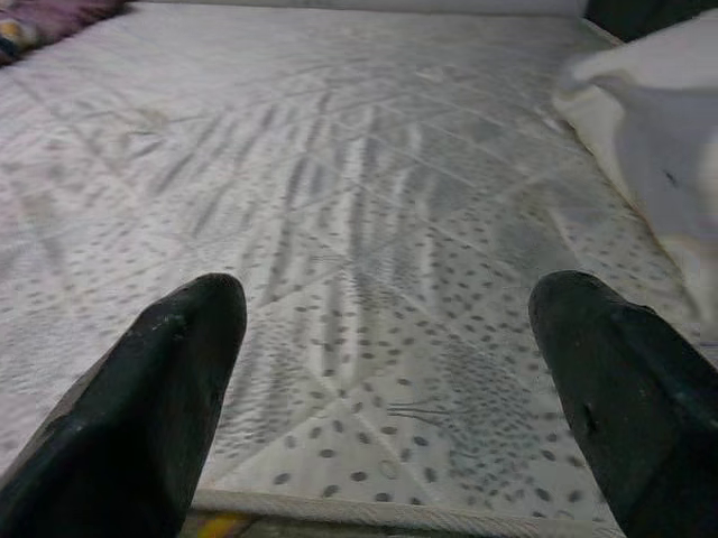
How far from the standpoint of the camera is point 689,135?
1.290 ft

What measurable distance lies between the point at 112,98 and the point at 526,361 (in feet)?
2.309

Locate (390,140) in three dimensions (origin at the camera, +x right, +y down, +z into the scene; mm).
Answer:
(39, -169, 592)

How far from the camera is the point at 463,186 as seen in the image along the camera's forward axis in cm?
50.3

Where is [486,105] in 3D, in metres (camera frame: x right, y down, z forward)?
(0.195, -0.255, 0.703)

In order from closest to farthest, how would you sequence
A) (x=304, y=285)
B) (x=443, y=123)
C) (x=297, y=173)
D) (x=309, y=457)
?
(x=309, y=457), (x=304, y=285), (x=297, y=173), (x=443, y=123)

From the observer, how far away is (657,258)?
16.51 inches

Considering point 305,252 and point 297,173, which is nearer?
point 305,252

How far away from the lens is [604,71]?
53.9 centimetres

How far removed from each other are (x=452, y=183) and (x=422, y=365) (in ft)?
0.874

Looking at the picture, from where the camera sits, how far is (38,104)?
26.30 inches

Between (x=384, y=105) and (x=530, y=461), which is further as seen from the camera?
(x=384, y=105)

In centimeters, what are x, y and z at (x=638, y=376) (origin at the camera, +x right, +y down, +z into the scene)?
(3.9, 1.5, 6.3)

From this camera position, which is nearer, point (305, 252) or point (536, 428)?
point (536, 428)

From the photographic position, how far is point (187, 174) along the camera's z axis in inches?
20.08

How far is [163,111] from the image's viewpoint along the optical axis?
65.5cm

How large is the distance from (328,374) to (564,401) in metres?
0.224

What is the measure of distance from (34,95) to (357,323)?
2.257ft

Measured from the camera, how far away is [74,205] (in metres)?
0.456

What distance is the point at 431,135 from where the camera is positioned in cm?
60.9

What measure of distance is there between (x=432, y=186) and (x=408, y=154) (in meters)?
0.082

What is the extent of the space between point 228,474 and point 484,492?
139mm

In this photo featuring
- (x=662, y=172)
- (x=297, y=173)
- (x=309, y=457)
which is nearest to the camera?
(x=309, y=457)
